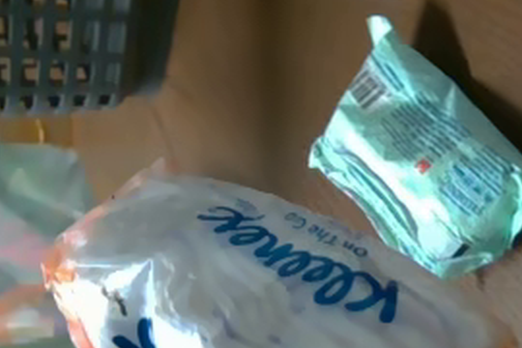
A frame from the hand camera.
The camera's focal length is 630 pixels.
Which side of the image should the green packet at 410,151 move toward to become horizontally centred?
left

With fingers that open to 4.5 centimetres, is the green packet at 410,151 narrow enough for the gripper to close around it? (yes/no)
no

